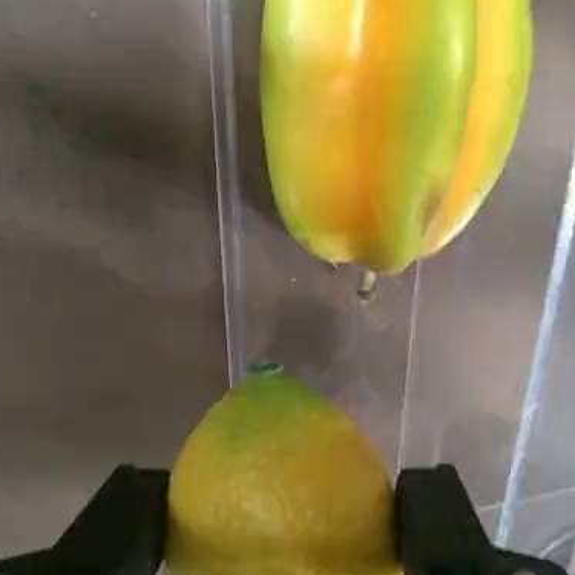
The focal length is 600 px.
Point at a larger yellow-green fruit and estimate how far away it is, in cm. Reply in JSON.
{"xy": [396, 91], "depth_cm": 13.0}
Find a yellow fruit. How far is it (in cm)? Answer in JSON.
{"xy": [279, 514], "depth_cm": 11.8}
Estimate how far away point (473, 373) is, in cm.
25.8
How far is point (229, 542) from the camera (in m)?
0.12
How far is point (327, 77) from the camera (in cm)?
13.3
